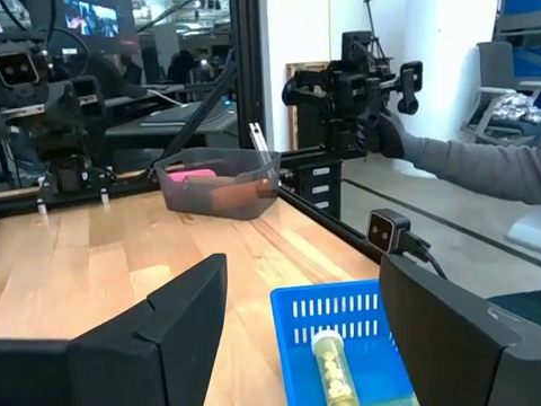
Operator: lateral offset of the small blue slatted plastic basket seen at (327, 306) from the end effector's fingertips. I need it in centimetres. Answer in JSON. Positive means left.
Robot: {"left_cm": -4.6}
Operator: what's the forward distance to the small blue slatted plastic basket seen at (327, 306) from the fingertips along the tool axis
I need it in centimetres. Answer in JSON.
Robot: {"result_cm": 19.2}
